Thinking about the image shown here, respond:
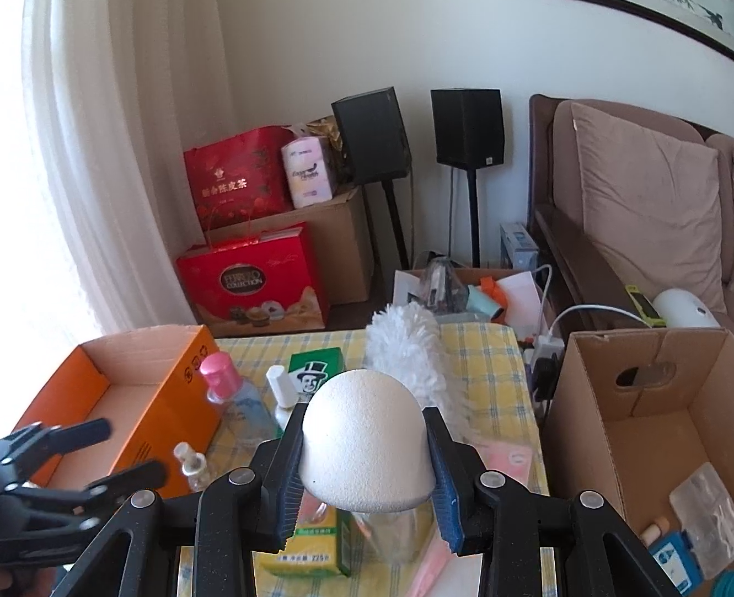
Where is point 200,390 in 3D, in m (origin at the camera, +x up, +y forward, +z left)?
(-0.095, 0.318, 0.176)

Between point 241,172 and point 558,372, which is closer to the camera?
point 558,372

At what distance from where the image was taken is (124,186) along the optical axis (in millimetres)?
501

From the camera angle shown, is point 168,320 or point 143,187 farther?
point 168,320

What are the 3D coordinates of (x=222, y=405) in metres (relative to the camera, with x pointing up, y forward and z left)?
(-0.086, 0.250, 0.119)

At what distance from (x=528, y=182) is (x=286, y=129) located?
2.430 ft

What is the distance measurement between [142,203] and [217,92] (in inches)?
20.02

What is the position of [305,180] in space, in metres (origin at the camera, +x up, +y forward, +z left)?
(0.279, 0.755, 0.142)

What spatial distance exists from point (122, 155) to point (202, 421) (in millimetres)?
526

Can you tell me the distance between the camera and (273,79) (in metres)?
0.868

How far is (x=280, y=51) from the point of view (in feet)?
2.687

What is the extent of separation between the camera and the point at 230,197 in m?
0.721

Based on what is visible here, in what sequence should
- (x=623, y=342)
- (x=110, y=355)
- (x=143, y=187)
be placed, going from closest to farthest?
1. (x=623, y=342)
2. (x=110, y=355)
3. (x=143, y=187)

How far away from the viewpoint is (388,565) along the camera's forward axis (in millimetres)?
194

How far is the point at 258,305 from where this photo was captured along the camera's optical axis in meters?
0.766

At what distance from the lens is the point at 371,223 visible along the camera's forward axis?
1.021 metres

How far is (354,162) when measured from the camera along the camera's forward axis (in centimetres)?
78.2

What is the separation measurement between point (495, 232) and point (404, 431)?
1.111 m

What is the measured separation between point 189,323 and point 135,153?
0.389 m

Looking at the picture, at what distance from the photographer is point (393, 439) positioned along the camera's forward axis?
0.087m

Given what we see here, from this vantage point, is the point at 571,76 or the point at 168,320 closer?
the point at 168,320

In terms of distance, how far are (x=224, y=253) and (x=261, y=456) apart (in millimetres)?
694

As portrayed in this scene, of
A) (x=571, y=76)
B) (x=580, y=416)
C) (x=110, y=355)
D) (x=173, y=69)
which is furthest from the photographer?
(x=571, y=76)
